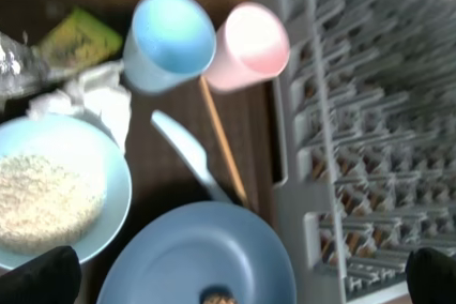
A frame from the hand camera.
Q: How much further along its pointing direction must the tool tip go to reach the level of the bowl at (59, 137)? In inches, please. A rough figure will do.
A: 7 in
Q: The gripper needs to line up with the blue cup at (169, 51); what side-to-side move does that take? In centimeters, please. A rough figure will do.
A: 7 cm to the left
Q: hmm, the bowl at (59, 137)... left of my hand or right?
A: Left
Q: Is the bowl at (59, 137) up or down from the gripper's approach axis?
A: Down
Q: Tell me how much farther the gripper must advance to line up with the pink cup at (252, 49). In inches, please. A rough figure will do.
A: 12 in
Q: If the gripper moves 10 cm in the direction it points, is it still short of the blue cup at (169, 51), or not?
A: Yes
